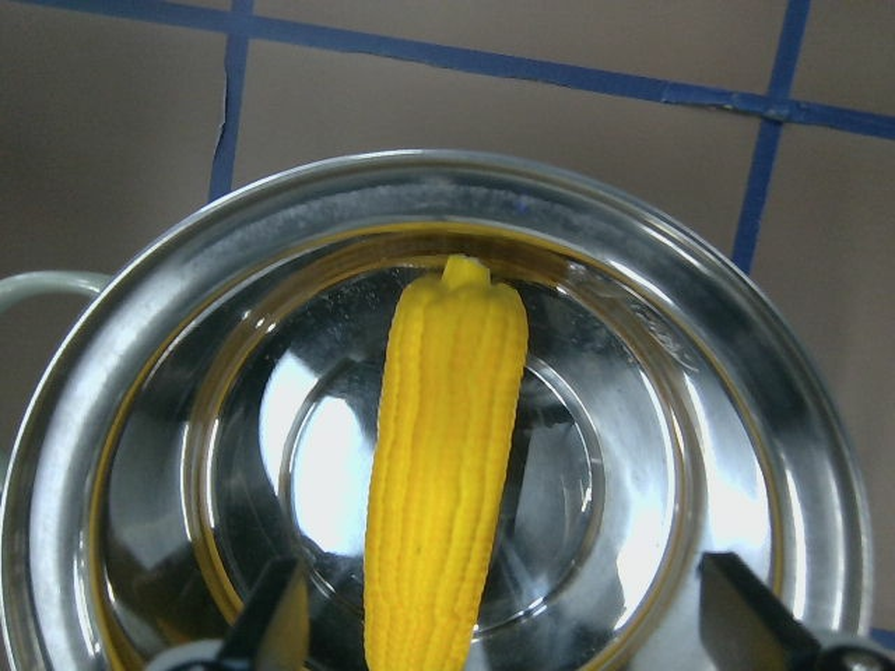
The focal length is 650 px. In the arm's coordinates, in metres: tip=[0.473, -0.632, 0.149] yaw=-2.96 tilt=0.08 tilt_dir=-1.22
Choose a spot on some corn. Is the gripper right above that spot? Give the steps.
Corn: pixel (457, 336)
Where the gripper would land: (490, 504)
Error right in the image: about -0.009 m
Error up in the image: about 0.058 m
Image right, in the arm's axes = (cos(yaw), sin(yaw)) = (cos(-2.96), sin(-2.96)) = (-0.984, -0.181)
Image up, in the arm's axes = (-sin(yaw), cos(yaw)) = (0.181, -0.984)
Move = error right * image right + error up * image up = -0.009 * (-0.984, -0.181) + 0.058 * (0.181, -0.984) = (0.019, -0.055) m
Target = tip + move = (0.473, -0.632) + (0.019, -0.055) = (0.492, -0.687) m
Distance to move = sqrt(0.019^2 + (-0.055)^2) = 0.058 m
Lined up (within 0.02 m)? 0.058 >= 0.02, so no
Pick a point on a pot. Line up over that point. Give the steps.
Pot: pixel (197, 439)
Where the gripper would land: (490, 504)
Error right in the image: about -0.107 m
Error up in the image: about 0.021 m
Image right, in the arm's axes = (cos(yaw), sin(yaw)) = (cos(-2.96), sin(-2.96)) = (-0.984, -0.181)
Image up, in the arm's axes = (-sin(yaw), cos(yaw)) = (0.181, -0.984)
Move = error right * image right + error up * image up = -0.107 * (-0.984, -0.181) + 0.021 * (0.181, -0.984) = (0.109, -0.001) m
Target = tip + move = (0.473, -0.632) + (0.109, -0.001) = (0.582, -0.633) m
Distance to move = sqrt(0.109^2 + (-0.001)^2) = 0.109 m
Lined up before moving (within 0.02 m)? 0.109 >= 0.02, so no
